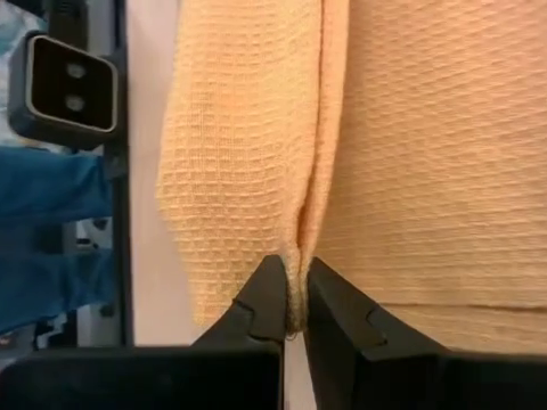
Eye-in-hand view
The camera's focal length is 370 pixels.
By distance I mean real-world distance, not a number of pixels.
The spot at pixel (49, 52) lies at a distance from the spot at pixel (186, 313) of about 143 mm.
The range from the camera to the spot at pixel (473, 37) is 111 mm.
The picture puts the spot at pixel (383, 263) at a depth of 123 mm.
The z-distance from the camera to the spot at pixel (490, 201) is 107 mm.
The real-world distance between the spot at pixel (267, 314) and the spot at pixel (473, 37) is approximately 103 mm.
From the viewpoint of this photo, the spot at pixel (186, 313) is 166 mm away.
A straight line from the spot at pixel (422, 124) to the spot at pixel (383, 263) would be 47 mm long.
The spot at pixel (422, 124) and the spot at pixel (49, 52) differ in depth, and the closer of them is the spot at pixel (422, 124).
